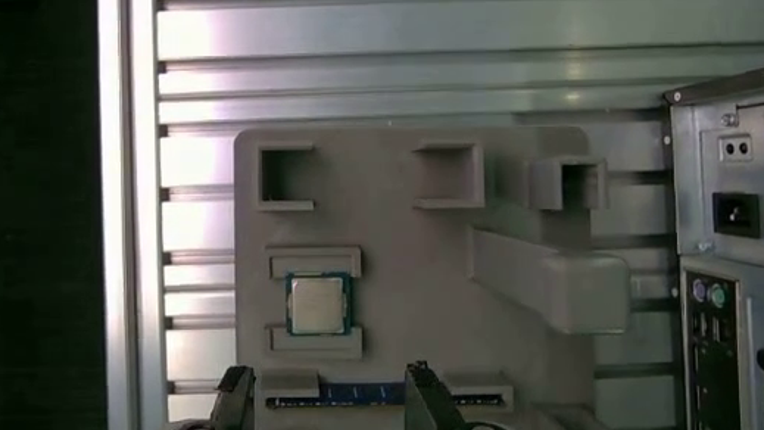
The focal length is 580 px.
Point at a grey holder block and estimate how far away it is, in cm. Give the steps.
Position in the image: (342, 345)
Edge pixels: (268, 341), (361, 343)
Apparent size = √((361 - 268)² + (343 - 341)²) = 93 px
Actual size ≈ 5.5 cm
Distance = focal length · actual size / apparent size = 580 · 5.5 / 93 = 34.3 cm
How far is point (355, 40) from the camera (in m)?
0.367
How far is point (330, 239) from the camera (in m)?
0.356
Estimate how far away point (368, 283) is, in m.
0.355
